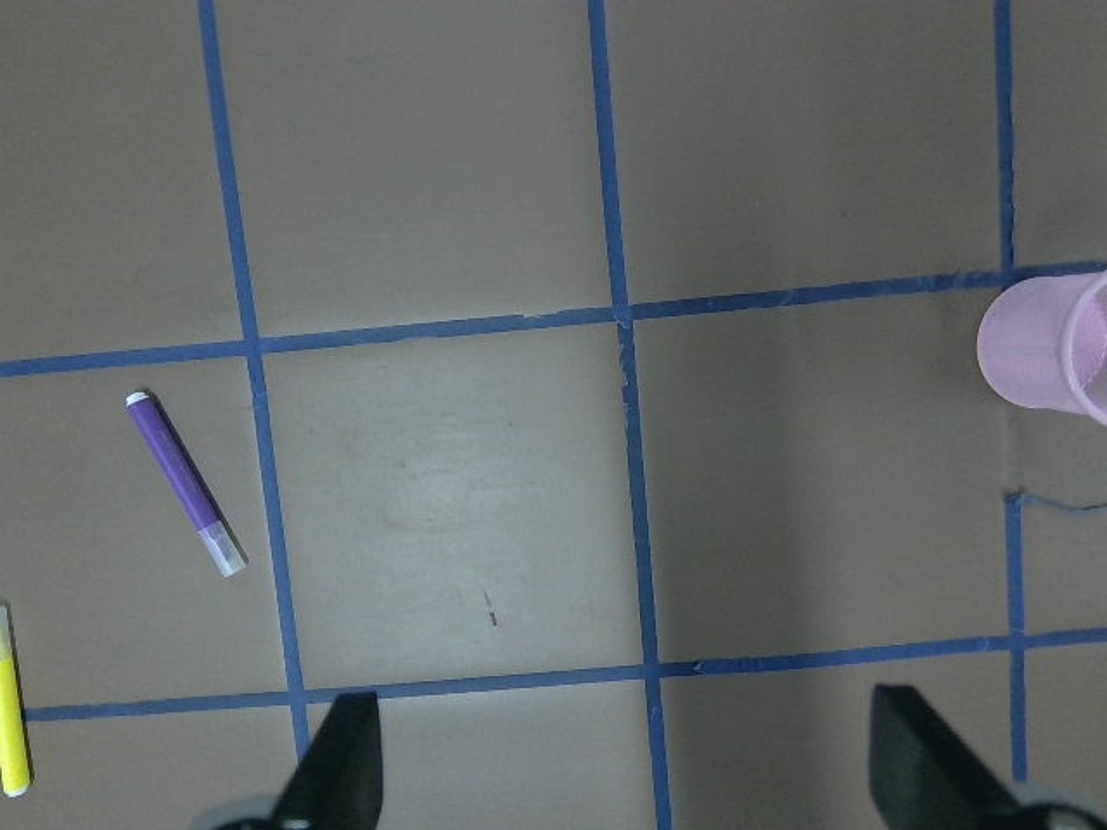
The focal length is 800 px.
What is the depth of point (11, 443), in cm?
53.4
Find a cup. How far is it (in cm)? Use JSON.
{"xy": [1049, 346], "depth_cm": 42.1}
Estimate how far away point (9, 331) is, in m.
0.526
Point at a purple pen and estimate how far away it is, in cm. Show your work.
Pixel: (184, 483)
Edges: (135, 393), (235, 572)
Apparent span = √((235 - 135)² + (572 - 393)²) = 205 px
Real span ≈ 13.4 cm
Depth = focal length × real span / apparent span = 800 × 13.4 / 205 = 52.3 cm
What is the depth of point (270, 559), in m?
0.537
